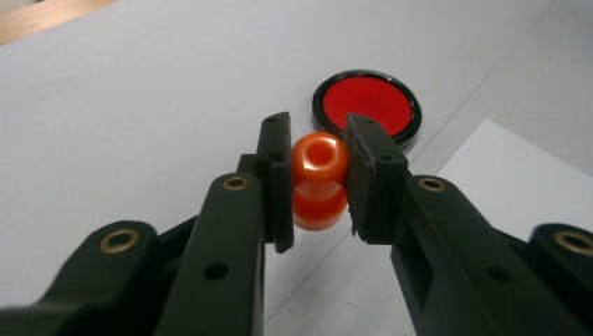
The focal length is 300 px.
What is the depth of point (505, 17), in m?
0.28
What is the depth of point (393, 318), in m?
0.13
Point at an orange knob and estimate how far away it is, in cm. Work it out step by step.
Position in the image: (319, 151)
Endpoints: (320, 132), (320, 230)
Size in pixels = 230 - 132 = 98 px
True size ~ 3.5 cm
Distance from the camera = focal length * true size / size in pixels = 300 * 3.5 / 98 = 10.7 cm
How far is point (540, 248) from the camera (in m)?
0.06
